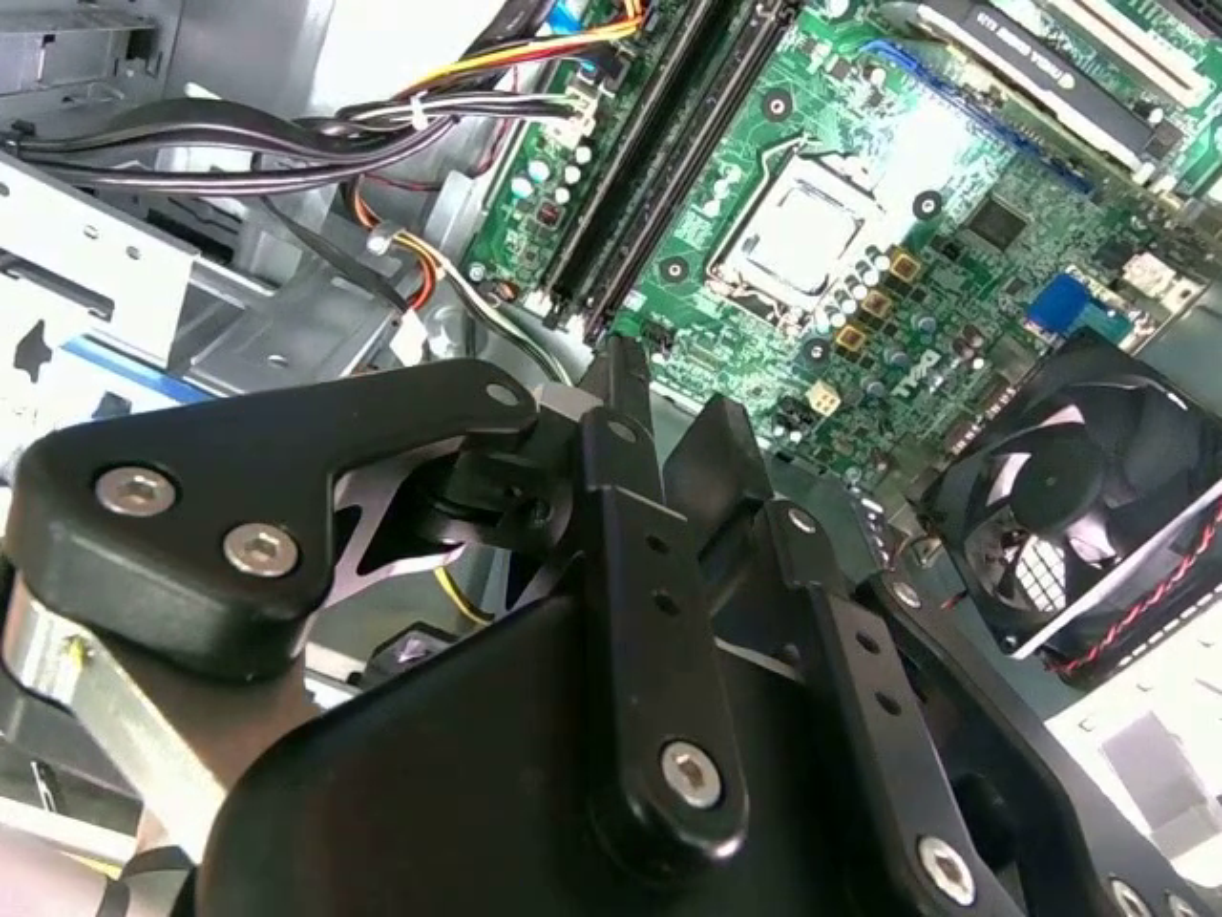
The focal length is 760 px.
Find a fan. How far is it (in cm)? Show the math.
Location: (1096, 457)
Edges: (977, 606), (1171, 387)
Size in pixels = sqrt((1171 - 977)^2 + (606 - 387)^2) = 293 px
Actual size: about 9.5 cm
Distance = focal length * actual size / size in pixels = 760 * 9.5 / 293 = 24.6 cm
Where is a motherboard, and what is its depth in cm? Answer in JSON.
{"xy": [850, 211], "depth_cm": 30.5}
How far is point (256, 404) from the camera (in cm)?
8.7
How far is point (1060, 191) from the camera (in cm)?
30.1
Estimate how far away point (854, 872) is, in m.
0.070
